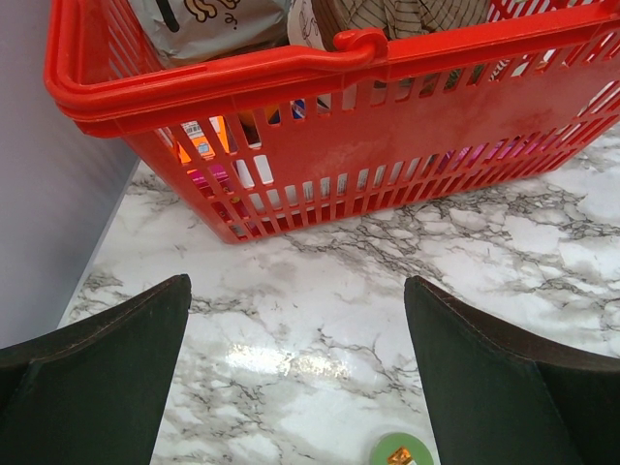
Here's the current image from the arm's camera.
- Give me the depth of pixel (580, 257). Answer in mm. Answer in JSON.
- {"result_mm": 387}
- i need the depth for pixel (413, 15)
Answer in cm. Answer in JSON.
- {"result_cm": 20.6}
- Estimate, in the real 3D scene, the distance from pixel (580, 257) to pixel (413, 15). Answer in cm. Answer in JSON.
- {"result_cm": 31.9}
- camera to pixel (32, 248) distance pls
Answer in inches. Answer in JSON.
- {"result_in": 14.0}
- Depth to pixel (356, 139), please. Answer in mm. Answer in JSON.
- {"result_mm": 264}
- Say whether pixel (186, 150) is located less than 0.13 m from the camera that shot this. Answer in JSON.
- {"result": false}
